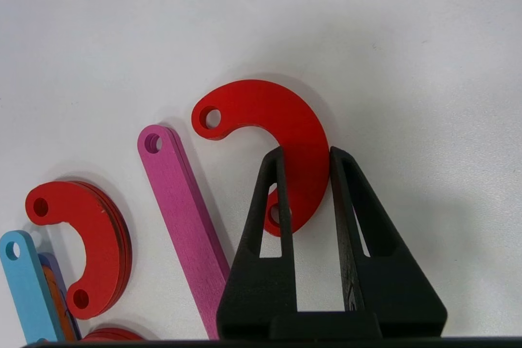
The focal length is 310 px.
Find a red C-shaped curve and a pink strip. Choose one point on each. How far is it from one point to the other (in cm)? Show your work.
Red C-shaped curve: pixel (288, 125), depth ~ 11.6 cm
Pink strip: pixel (181, 207), depth ~ 13.0 cm
Offset in the image plane ~ 5.5 cm
Depth offset = 13.0 - 11.6 = 1.4 cm
Straight-line distance = sqrt(offset in the image plane**2 + depth offset**2) = sqrt(5.5**2 + 1.4**2) = 5.7 cm
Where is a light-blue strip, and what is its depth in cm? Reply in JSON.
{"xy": [24, 285], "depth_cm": 14.6}
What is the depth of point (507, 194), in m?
0.10
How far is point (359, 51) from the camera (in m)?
0.11
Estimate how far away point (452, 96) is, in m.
0.11
